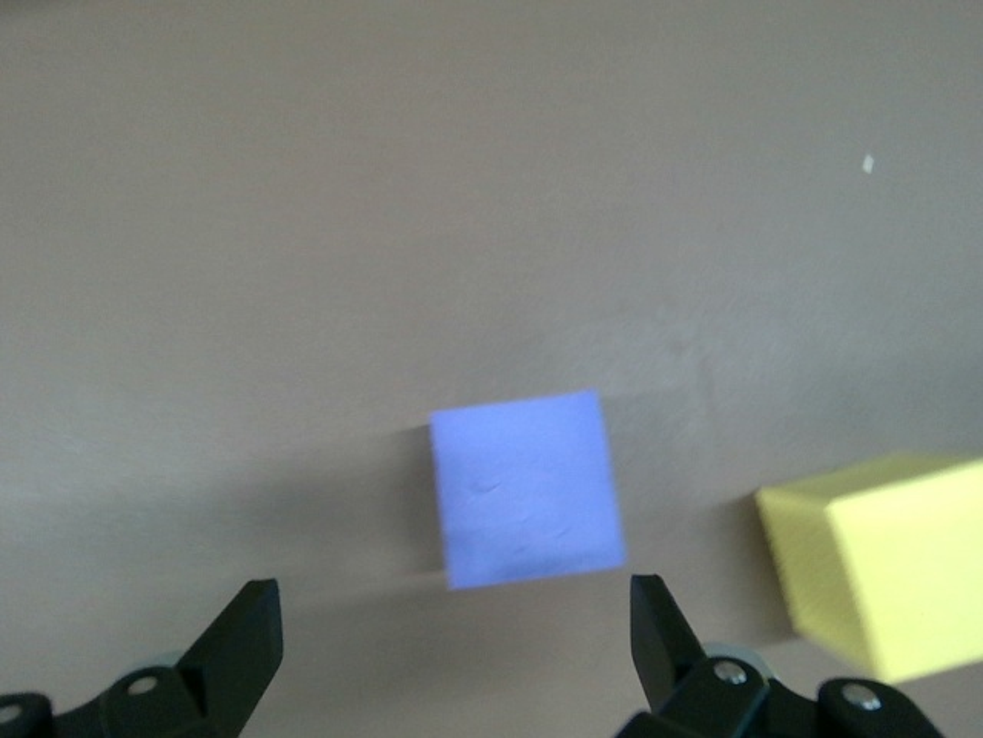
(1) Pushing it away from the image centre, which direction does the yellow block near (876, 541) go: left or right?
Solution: right
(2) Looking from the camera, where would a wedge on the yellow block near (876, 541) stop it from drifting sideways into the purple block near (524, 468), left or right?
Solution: left
